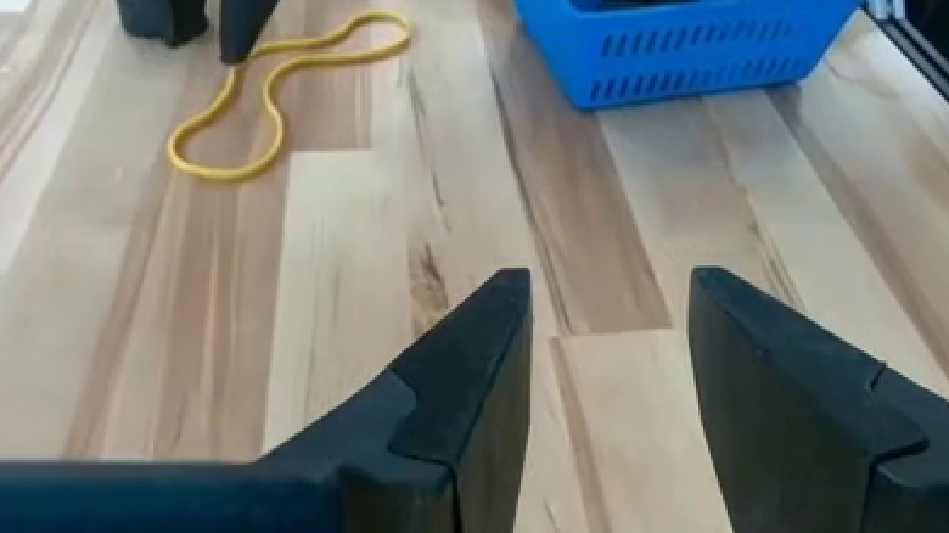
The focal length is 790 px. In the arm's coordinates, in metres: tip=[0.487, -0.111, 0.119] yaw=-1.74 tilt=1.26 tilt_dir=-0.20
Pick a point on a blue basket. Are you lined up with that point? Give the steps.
Blue basket: at (740, 40)
Spot straight below the gripper: below the picture
Offset right in the picture ≈ 0.083 m
Offset up in the picture ≈ 0.239 m
Picture right, in the arm's axes = (cos(yaw), sin(yaw)) = (cos(-1.74), sin(-1.74)) = (-0.168, -0.986)
Picture up, in the arm's axes = (-sin(yaw), cos(yaw)) = (0.986, -0.168)
Move = offset right × picture right + offset up × picture up = 0.083 × (-0.168, -0.986) + 0.239 × (0.986, -0.168) = (0.222, -0.122) m
Target = tip + move = (0.487, -0.111) + (0.222, -0.122) = (0.709, -0.233) m
Length of the move = √(0.222² + (-0.122)²) = 0.253 m
Lined up (within 0.02 m)? 0.253 ≥ 0.02, so no
